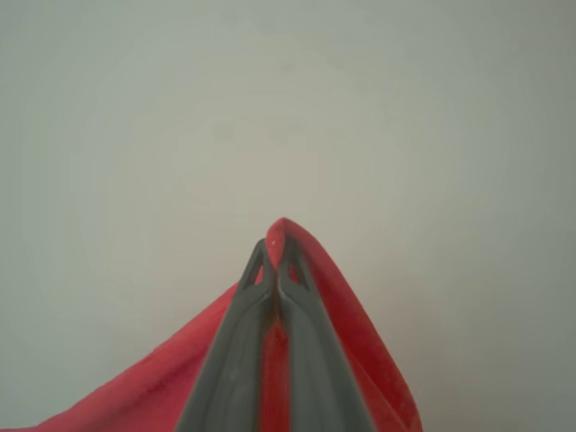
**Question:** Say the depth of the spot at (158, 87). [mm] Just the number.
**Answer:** 396

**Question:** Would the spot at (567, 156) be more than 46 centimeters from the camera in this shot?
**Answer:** No.

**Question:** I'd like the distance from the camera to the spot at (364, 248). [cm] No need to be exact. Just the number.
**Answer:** 36

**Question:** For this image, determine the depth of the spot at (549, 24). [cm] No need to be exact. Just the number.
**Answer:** 24

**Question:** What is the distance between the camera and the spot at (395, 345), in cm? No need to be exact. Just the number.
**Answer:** 28

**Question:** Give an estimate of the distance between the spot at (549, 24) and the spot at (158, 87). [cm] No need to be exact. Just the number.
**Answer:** 41

